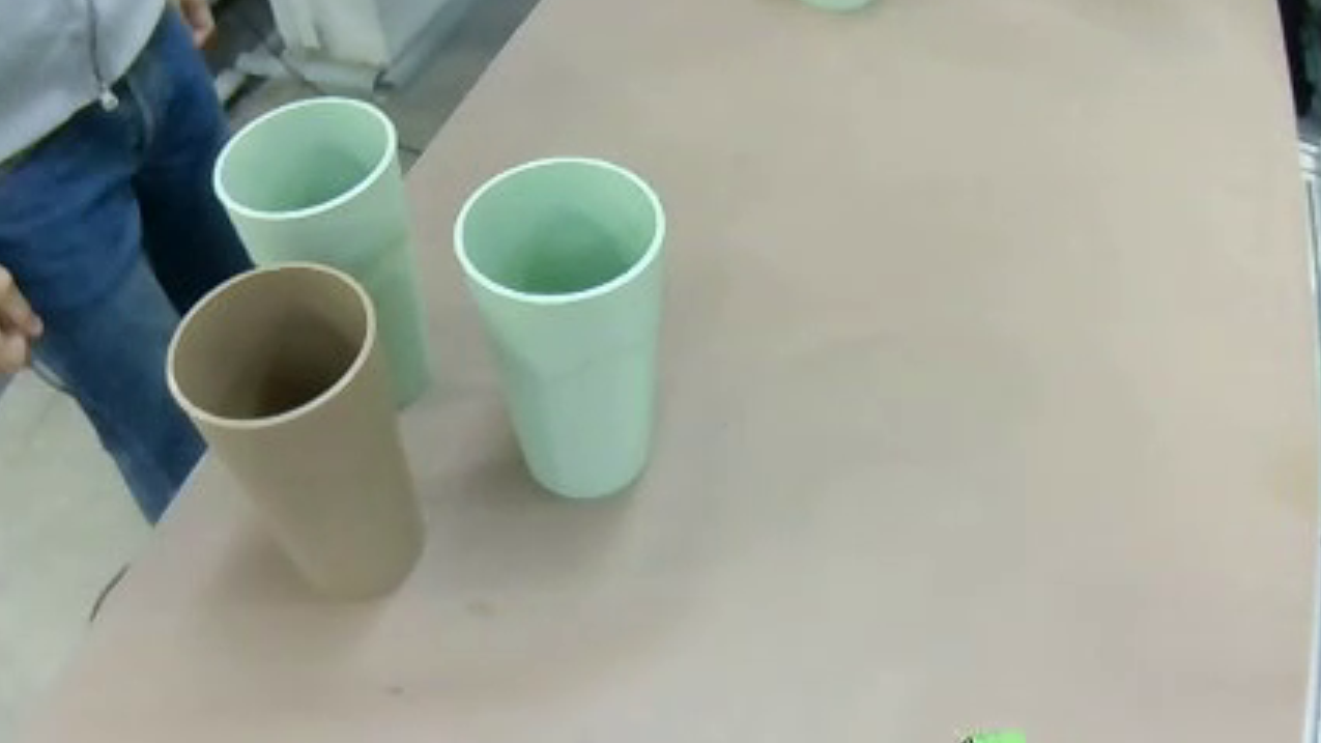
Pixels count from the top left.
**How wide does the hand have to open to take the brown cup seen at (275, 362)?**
7.4 centimetres.

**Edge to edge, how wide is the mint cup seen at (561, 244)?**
7.4 centimetres.

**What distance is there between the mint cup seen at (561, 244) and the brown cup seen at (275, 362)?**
14.2 centimetres.

